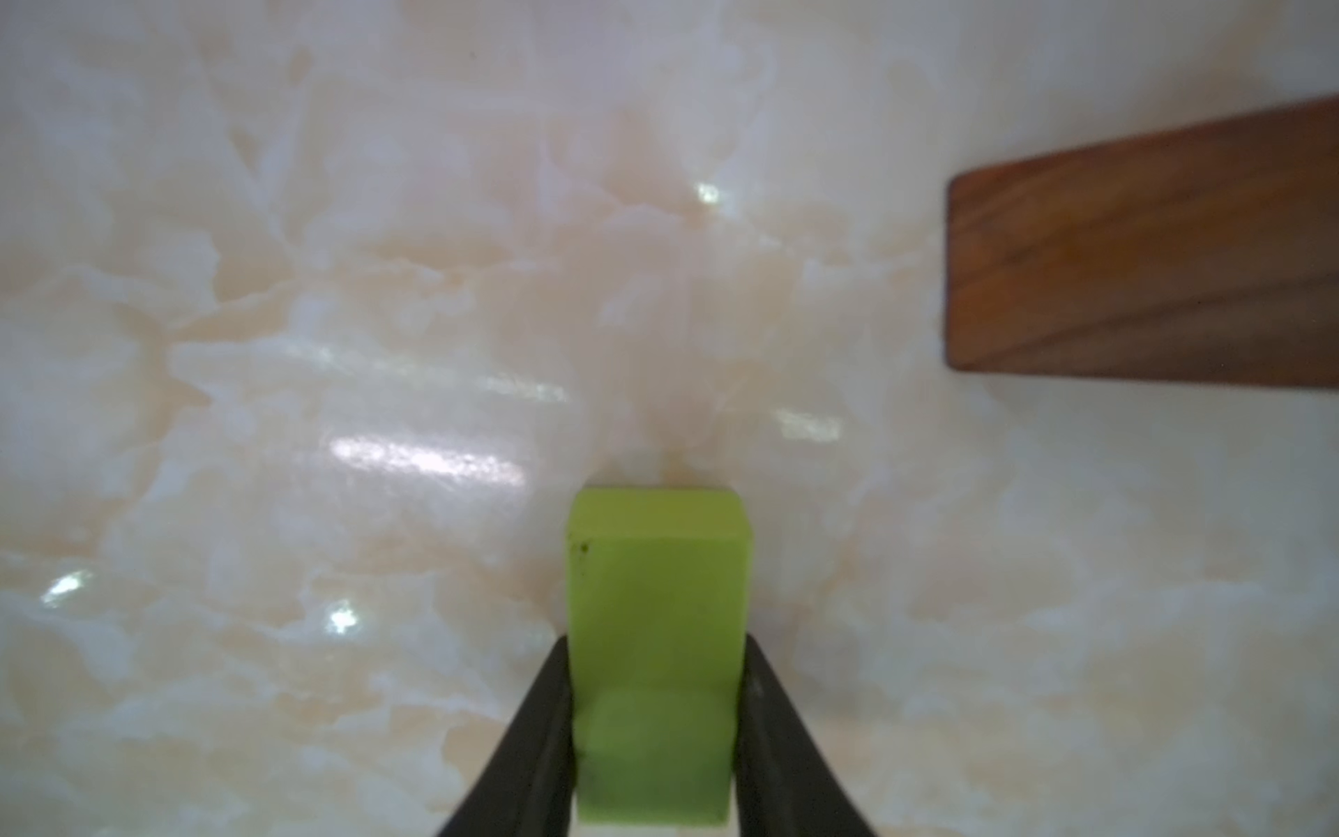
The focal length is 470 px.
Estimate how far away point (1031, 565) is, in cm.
9.2
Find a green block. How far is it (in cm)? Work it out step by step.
Pixel: (657, 545)
Opposite edges: (570, 656), (742, 656)
Apparent size = 742 - 570 = 172 px
Actual size ≈ 2.8 cm
Depth = focal length * actual size / apparent size = 470 * 2.8 / 172 = 7.7 cm
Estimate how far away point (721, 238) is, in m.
0.08
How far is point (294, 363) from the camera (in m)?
0.08
